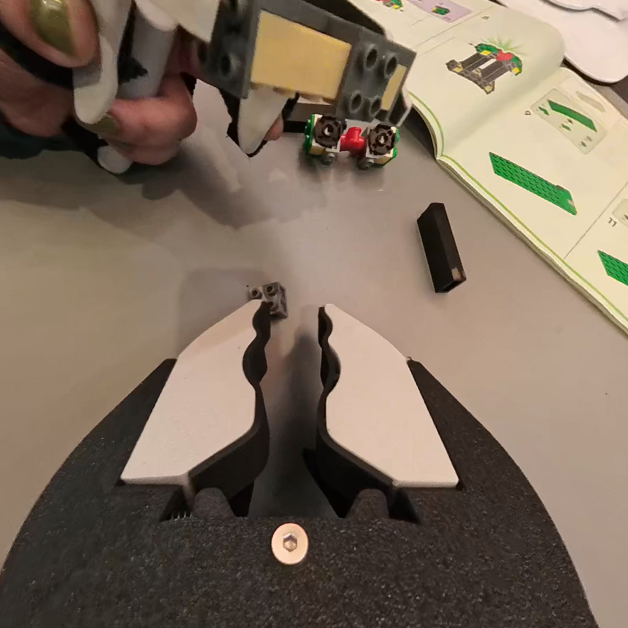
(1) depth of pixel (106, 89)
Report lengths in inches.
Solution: Maybe 3.3 inches.
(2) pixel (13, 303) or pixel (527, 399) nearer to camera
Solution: Going with pixel (13, 303).
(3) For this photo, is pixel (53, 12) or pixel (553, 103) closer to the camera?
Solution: Pixel (53, 12), it seems.
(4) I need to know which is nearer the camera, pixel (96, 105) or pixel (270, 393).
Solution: It's pixel (96, 105).
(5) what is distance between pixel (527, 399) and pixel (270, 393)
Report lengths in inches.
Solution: I'd say 5.3 inches.
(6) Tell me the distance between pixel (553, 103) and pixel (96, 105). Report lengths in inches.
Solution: Looks like 12.6 inches.
